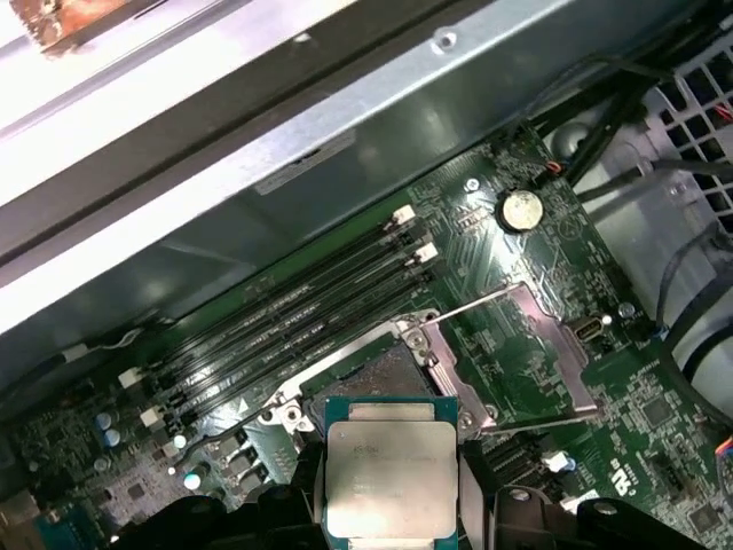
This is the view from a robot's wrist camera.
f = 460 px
If I drew a straight line from the surface at (522, 325) to the surface at (624, 469), how long would it be (mm)? Roughly is fine. Say it as you would aloud. Answer: Eighty-nine millimetres.
In this picture, how far from the camera is the surface at (682, 331) (mm)? Roughly is fine. Say it as you would aloud. Answer: One hundred ninety-six millimetres.
How far does the surface at (624, 469) lie from the point of view of this shot (mm)? Roughly is fine. Say it as you would aloud. Answer: Two hundred twenty-seven millimetres.
How much is the distance from the surface at (613, 164) to the surface at (682, 331) (mm)? Roughly is fine. Say it as you would aloud. Answer: One hundred one millimetres.
Estimate the real-world distance between the surface at (647, 101) and the surface at (562, 115). Report lengths in mm. Roughly is fine. Say it as you would aloud. Answer: Forty-three millimetres.
Report the depth value at the surface at (562, 115). Report lengths in mm. Roughly is fine. Say it as you would aloud. Answer: Two hundred forty-seven millimetres.
